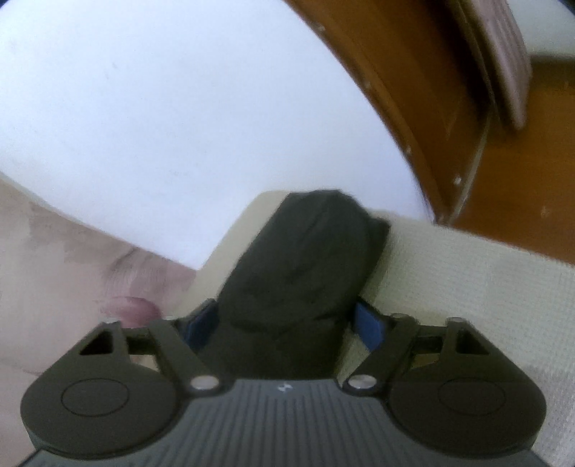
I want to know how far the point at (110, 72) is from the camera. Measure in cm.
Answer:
25.1 centimetres.
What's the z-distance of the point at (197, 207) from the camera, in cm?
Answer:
The point at (197, 207) sits about 37.5 centimetres away.
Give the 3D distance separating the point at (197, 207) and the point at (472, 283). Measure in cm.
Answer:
Estimated: 35.4 centimetres.
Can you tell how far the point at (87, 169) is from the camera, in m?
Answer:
Estimated at 0.274 metres.
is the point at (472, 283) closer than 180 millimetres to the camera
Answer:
Yep
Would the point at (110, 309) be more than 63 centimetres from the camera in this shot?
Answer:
Nope
